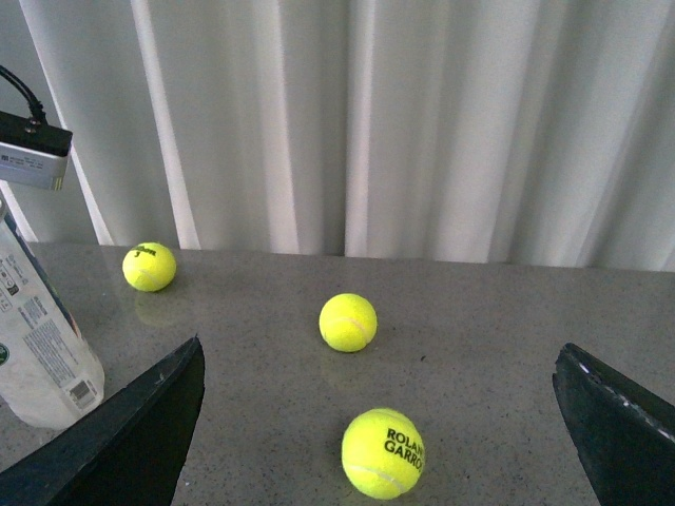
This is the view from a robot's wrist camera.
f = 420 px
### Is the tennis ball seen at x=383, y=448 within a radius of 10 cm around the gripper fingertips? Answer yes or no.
no

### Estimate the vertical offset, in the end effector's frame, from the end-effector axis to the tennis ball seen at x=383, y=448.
21.7 cm down

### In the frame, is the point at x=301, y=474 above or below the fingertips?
below

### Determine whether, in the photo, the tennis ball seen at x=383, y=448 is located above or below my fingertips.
below

